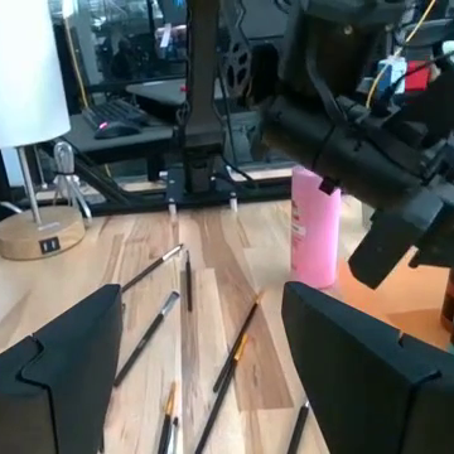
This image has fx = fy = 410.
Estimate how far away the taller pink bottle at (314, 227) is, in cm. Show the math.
Physical span ~ 4.8 cm
Endpoints: (291, 227), (338, 227)
Apparent span = 338 - 291 = 47 px
Depth = focal length * physical span / apparent span = 410 * 4.8 / 47 = 41.9 cm
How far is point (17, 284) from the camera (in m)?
0.541
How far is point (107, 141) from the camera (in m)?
1.046
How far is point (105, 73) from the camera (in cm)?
348.7
